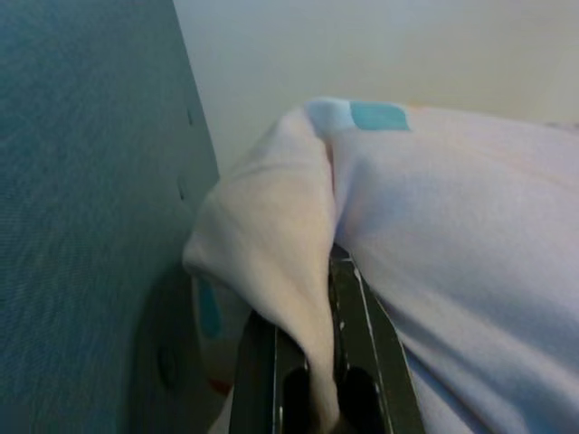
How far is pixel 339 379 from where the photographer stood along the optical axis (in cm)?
6.8

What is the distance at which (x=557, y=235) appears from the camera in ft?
0.28

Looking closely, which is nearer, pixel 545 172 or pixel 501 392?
pixel 501 392

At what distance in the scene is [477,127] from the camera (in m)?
0.12

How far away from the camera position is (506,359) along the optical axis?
0.237 ft

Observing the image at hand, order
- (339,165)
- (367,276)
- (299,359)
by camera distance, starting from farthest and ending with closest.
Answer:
(339,165) > (367,276) > (299,359)

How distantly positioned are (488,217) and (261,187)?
0.06 meters

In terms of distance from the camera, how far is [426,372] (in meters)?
0.08

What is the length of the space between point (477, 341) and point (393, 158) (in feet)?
0.17

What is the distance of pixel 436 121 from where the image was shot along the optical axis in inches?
4.87

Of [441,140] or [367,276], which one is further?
[441,140]

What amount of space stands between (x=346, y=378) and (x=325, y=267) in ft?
0.08

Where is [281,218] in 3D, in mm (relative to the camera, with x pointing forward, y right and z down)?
(86, -3, 0)

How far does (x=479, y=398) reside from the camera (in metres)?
0.07

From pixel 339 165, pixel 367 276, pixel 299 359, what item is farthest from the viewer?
pixel 339 165

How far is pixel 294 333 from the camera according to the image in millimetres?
68

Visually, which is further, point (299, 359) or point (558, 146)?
point (558, 146)

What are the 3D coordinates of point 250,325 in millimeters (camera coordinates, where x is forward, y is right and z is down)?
(73, -8, 21)

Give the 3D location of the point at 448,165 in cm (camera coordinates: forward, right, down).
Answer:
(10.3, 4.3, -1.5)

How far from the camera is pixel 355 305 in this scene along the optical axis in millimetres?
77

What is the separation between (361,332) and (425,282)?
2.3 cm

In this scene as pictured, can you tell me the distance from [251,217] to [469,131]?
0.08 metres
